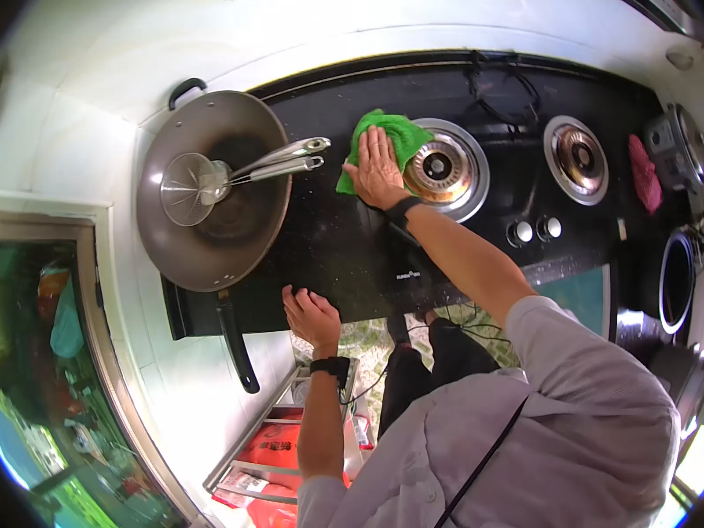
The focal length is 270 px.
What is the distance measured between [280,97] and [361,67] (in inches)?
8.22

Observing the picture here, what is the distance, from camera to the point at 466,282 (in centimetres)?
34.1

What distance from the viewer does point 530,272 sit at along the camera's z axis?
0.499 m

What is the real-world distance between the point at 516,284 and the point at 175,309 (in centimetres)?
73.3

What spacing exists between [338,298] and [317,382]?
179mm

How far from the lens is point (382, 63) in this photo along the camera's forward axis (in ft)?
1.642

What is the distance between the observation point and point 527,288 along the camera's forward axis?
0.924 ft

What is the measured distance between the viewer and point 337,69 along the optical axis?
1.673 feet

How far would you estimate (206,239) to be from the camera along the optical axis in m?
0.499

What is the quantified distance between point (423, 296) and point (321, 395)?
0.276 metres

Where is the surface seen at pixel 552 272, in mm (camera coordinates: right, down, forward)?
(455, 22, 491)

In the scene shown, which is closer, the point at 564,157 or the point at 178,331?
the point at 564,157

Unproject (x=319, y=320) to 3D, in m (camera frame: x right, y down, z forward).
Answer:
(-0.065, 0.112, 0.520)

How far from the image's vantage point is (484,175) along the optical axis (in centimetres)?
48.7

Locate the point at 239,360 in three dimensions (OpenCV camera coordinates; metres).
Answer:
(-0.194, 0.167, 0.415)

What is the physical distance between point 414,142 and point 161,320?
2.341 feet

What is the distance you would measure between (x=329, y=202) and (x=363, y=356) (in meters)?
1.008

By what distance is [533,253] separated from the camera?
491 millimetres

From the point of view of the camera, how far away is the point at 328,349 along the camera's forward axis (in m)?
0.512
